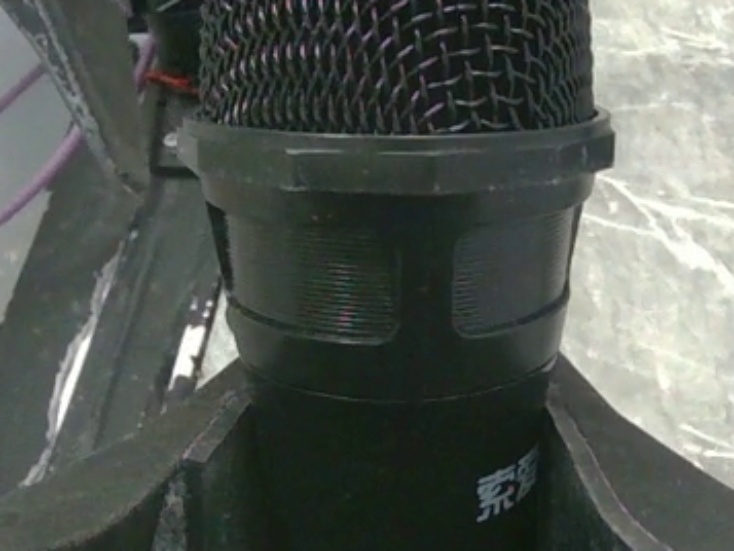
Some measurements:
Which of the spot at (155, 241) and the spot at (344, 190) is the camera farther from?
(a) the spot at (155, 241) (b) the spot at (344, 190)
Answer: a
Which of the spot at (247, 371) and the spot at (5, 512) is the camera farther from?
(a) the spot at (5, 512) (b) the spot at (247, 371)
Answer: b
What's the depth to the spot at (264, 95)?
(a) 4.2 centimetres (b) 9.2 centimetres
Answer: b
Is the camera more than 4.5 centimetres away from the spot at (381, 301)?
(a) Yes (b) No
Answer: a
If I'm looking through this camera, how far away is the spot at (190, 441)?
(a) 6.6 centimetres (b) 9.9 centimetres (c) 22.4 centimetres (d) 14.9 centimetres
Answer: b
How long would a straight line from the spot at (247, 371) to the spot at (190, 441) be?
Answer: 1.5 centimetres
